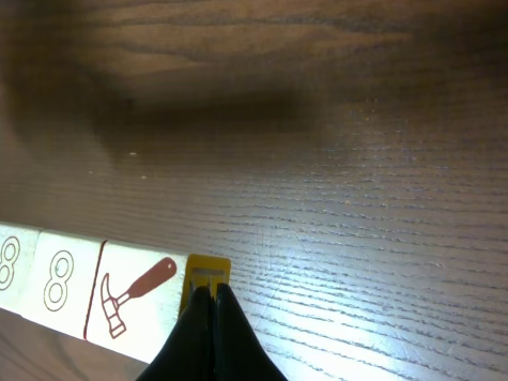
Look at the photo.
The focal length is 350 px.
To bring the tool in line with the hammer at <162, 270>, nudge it left.
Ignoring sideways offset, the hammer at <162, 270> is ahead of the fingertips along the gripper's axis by 0.8 cm.
